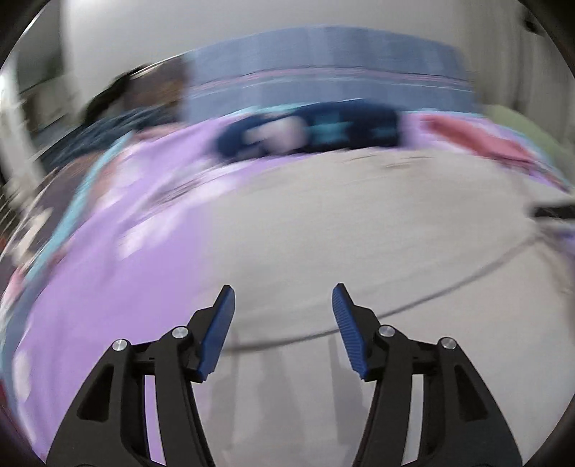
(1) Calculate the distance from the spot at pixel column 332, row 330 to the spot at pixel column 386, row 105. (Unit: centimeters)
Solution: Just about 34.5 cm.
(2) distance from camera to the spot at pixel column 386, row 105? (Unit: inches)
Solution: It's roughly 11.5 in from the lens.
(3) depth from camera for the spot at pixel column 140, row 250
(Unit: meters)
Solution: I'd say 0.237 m.
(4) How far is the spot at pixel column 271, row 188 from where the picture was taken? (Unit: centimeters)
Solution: 25.0 cm or so.
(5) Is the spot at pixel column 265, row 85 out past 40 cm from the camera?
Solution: Yes.
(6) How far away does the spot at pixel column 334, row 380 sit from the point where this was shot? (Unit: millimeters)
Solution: The depth is 102 mm.
